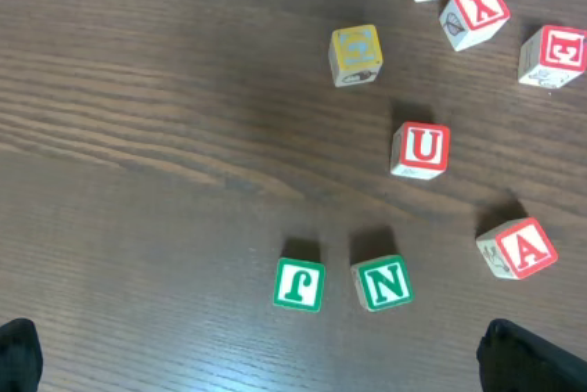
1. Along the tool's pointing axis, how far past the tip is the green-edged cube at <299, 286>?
15.9cm
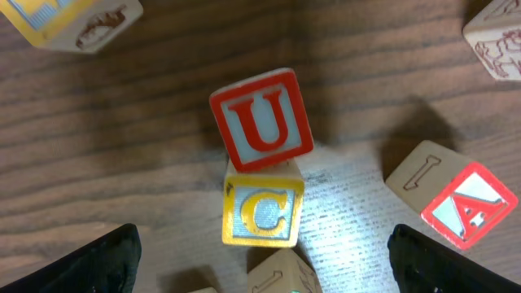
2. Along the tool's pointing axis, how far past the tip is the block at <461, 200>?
1.3cm
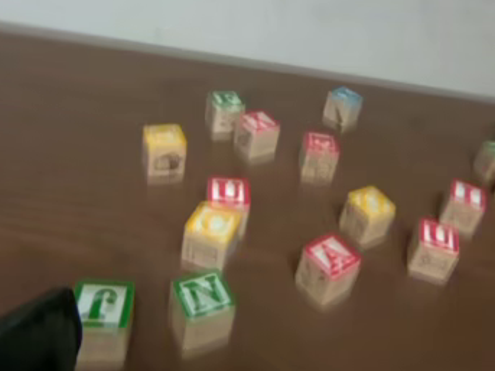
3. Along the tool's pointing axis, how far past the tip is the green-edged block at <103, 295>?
11.9cm
